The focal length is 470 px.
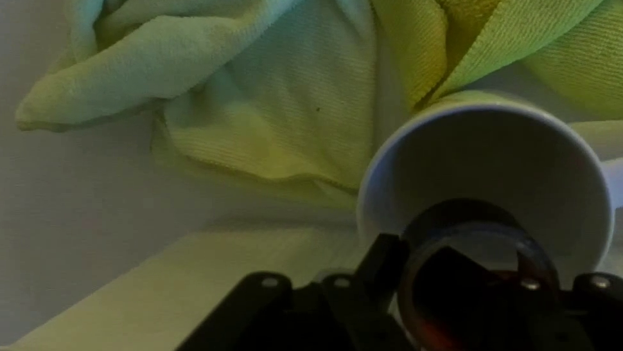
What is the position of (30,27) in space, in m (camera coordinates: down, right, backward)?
(-0.100, -0.191, -0.329)

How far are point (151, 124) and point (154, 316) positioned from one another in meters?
0.16

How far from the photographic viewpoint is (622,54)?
195 mm

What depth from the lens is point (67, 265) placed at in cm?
39.0

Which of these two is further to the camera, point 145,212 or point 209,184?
point 145,212

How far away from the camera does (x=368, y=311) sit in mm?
106

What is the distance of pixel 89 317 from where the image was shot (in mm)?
193

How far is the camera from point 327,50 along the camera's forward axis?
0.840 ft

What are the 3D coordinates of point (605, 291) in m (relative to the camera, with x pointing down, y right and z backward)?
(0.029, 0.075, -0.117)

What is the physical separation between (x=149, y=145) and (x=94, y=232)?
0.319 feet

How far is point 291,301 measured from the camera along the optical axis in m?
0.12

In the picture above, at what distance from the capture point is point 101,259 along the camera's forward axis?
0.37 m

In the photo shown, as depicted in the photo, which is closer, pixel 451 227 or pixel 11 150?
pixel 451 227

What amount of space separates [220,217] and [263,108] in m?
0.09

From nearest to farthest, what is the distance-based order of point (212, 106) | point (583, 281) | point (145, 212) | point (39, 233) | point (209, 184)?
point (583, 281), point (212, 106), point (209, 184), point (145, 212), point (39, 233)

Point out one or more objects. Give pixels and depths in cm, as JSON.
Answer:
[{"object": "dark tape roll", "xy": [465, 211], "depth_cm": 15.0}]

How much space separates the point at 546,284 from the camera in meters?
0.12

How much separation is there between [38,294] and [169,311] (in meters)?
0.29
